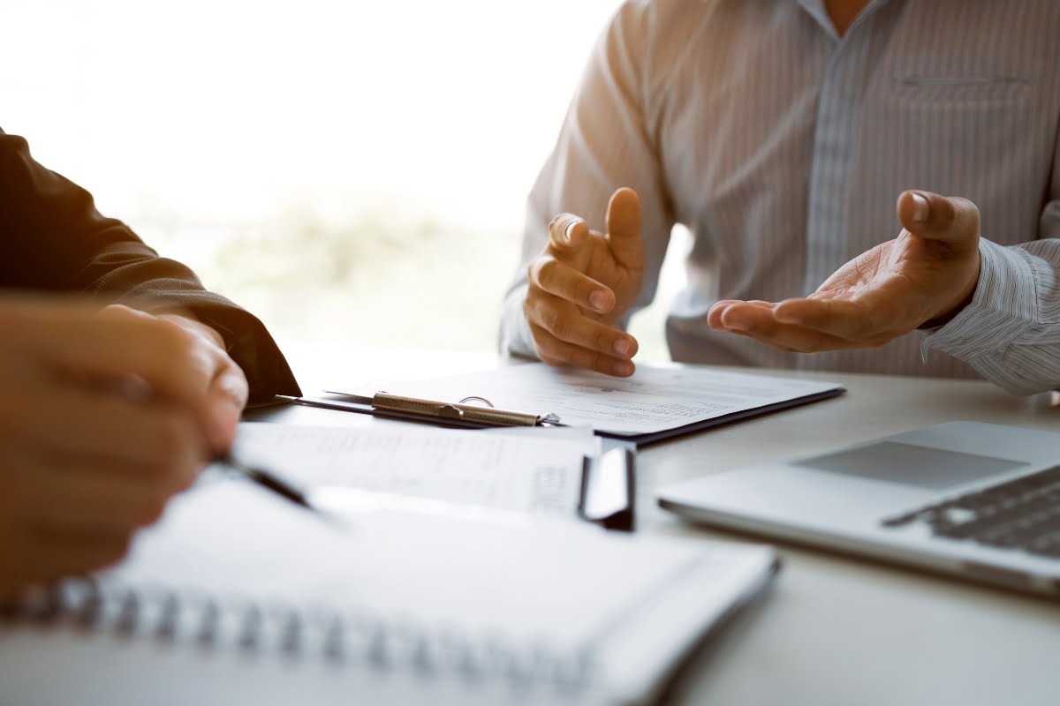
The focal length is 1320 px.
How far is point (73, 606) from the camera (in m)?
0.454
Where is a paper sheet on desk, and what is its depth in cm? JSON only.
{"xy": [619, 394], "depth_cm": 81.9}
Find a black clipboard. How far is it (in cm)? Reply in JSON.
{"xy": [541, 420], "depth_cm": 71.5}
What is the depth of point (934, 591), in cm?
50.6
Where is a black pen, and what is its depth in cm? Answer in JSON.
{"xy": [265, 479], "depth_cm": 53.1}
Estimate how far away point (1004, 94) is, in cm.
106.5
